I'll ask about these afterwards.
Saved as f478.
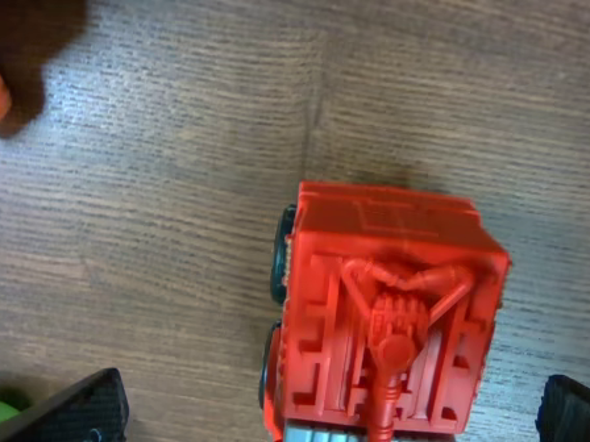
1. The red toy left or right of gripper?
right
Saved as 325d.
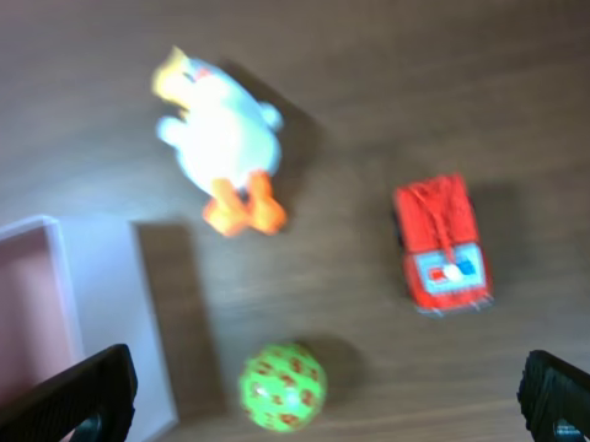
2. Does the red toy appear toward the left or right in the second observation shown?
right
